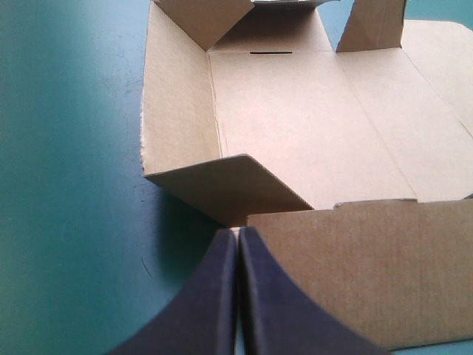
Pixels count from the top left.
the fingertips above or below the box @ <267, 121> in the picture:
below
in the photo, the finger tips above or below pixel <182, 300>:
above
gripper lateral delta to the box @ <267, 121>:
0.04 m right
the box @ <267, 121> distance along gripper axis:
0.30 m
